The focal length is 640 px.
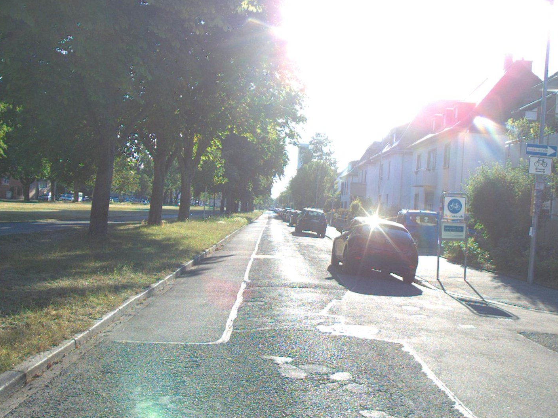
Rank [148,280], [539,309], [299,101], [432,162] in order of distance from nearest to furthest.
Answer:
[148,280] < [539,309] < [299,101] < [432,162]

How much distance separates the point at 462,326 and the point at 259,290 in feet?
13.6

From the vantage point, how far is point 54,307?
8.04 m

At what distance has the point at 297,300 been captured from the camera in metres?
10.8

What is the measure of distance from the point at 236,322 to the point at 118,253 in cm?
807

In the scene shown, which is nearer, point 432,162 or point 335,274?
point 335,274

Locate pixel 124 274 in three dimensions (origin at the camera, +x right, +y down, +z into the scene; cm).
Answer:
(-292, 118, 1211)

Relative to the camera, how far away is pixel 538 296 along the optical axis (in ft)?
46.8

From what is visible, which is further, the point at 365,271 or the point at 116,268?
the point at 365,271

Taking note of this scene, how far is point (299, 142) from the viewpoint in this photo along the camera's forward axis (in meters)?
37.5

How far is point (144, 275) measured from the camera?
497 inches

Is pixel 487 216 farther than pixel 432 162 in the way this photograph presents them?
No

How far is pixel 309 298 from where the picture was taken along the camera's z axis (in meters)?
11.1

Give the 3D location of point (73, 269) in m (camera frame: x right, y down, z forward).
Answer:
(-3.83, 1.08, 11.91)

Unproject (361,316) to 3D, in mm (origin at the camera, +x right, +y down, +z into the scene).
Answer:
(1202, 1501, 9307)

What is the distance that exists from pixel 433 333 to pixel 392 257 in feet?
24.6

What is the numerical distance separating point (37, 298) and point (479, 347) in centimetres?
576

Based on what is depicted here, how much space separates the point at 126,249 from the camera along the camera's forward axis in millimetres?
17239

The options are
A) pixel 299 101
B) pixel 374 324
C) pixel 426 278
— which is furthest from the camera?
pixel 299 101

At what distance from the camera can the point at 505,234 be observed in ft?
75.8

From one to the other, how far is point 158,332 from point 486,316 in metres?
5.26

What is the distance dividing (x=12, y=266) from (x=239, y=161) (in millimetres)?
56423

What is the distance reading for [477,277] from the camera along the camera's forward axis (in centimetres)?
1754
